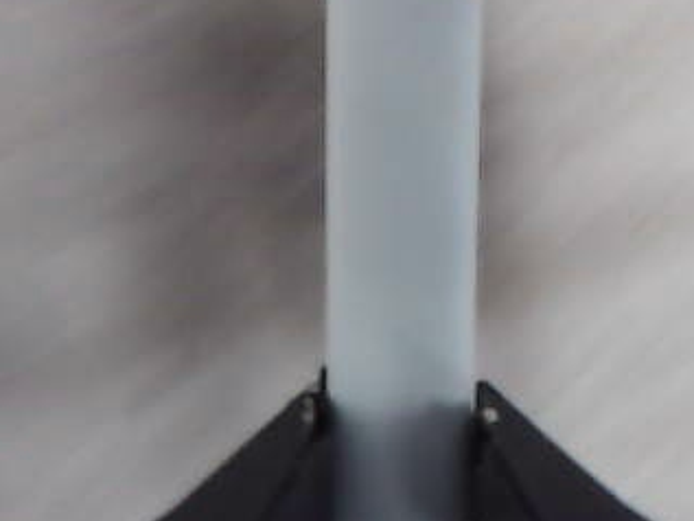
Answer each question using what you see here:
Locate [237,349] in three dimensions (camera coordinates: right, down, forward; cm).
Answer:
(-2.5, 2.0, 22.9)

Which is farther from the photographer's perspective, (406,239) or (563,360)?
(563,360)

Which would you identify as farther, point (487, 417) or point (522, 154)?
point (522, 154)

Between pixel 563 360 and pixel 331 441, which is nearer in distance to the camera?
pixel 331 441

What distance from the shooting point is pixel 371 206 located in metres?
0.11

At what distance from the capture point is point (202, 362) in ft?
0.75

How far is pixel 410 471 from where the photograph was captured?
116mm

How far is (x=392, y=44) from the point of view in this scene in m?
0.11

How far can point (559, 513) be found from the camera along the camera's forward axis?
9.4cm

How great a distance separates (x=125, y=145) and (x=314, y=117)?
0.04m

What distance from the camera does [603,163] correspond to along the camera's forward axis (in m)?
0.24

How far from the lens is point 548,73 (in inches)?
9.60

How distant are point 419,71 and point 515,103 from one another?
0.14 metres

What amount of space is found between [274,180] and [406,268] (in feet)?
0.42

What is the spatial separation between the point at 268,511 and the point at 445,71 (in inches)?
2.01

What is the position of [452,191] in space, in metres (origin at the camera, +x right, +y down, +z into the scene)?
(0.012, -0.008, 0.113)

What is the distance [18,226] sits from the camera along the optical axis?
9.19 inches
